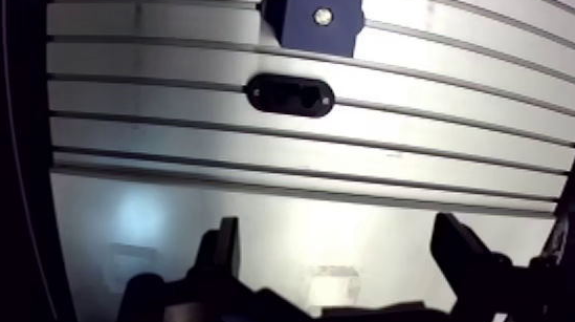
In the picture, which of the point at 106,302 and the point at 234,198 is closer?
the point at 234,198

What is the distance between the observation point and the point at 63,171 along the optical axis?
1.590 feet

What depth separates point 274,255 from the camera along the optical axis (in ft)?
1.831

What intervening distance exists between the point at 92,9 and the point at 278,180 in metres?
0.320

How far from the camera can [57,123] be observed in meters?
0.467

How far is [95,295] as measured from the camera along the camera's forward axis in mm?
567

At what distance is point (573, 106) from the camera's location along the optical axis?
0.506m

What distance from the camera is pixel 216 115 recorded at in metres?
0.482

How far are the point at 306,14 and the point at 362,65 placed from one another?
126mm

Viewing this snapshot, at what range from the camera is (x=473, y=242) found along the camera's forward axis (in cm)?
13.9

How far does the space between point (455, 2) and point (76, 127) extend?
510mm

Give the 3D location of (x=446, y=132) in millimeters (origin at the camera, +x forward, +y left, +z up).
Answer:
(512, -215, 39)

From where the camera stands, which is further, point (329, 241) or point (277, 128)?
point (329, 241)

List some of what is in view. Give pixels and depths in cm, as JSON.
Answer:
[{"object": "matte blue square block", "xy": [297, 26], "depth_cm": 37.9}, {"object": "desk", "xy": [370, 229], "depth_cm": 55.2}, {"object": "glossy black oval holder", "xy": [291, 95], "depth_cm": 46.1}]

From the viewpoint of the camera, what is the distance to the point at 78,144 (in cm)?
48.1

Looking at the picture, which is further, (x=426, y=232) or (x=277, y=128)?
(x=426, y=232)

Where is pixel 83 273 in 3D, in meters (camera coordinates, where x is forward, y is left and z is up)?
(0.549, 0.316, -0.173)

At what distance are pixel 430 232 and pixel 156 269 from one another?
0.408 meters
